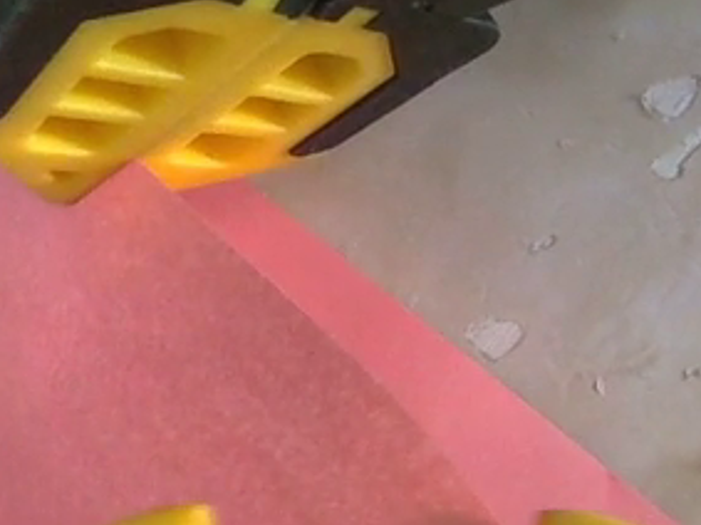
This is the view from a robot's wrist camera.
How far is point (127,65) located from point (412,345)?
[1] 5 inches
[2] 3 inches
2
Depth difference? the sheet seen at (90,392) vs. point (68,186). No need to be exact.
1 inch
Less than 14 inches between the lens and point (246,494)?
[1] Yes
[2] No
1
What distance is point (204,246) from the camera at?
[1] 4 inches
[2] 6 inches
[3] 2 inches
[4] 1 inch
2
